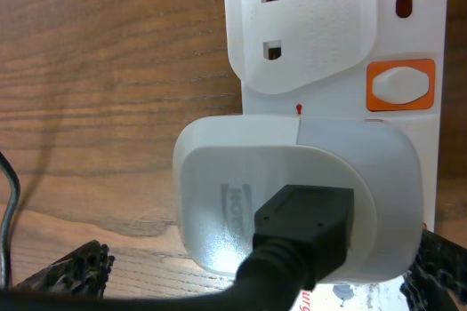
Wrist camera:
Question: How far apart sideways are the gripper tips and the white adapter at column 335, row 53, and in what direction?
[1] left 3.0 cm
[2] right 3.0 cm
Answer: [2] right 3.0 cm

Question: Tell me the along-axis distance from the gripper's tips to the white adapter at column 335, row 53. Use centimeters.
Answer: 2.3 cm

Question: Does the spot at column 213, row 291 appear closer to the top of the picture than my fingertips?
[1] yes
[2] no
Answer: [2] no

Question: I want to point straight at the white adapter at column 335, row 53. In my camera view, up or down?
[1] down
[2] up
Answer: [2] up

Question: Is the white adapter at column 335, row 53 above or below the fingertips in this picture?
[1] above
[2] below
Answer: [1] above

